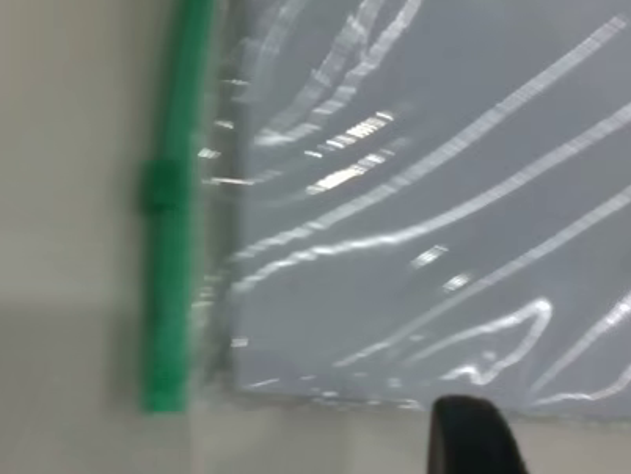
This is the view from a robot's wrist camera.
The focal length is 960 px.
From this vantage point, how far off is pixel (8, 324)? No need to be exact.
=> About 21cm.
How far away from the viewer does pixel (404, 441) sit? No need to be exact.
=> About 25cm.
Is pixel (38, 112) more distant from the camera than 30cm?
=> No.
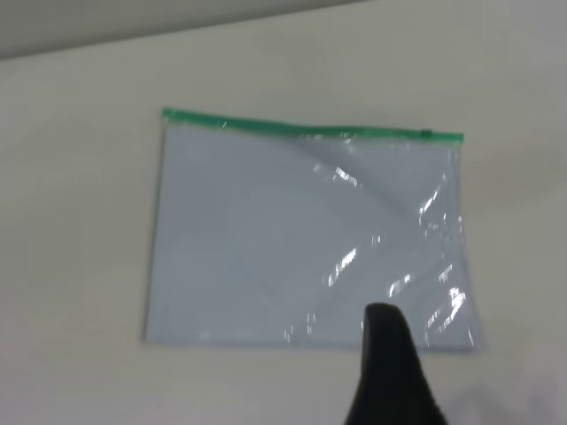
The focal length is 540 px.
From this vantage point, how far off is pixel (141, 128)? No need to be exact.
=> About 55cm.
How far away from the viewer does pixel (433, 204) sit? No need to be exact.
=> About 55cm.
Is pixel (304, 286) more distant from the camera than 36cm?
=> Yes.
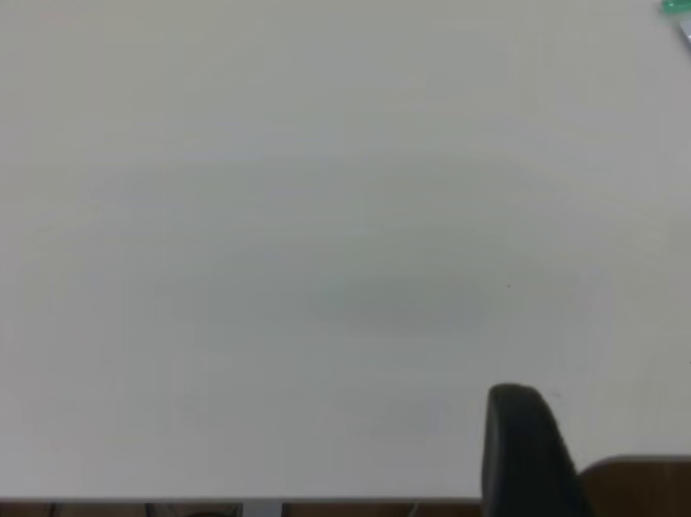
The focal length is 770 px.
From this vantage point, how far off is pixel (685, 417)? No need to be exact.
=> About 46cm.
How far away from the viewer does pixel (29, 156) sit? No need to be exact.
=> About 57cm.
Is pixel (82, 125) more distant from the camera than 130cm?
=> No.
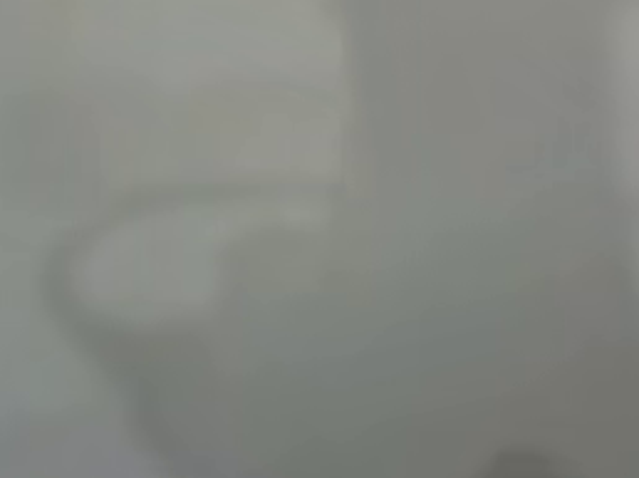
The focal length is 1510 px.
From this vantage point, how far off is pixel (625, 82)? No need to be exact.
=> About 34cm.
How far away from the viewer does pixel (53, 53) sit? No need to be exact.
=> About 33cm.
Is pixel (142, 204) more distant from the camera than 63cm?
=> No.
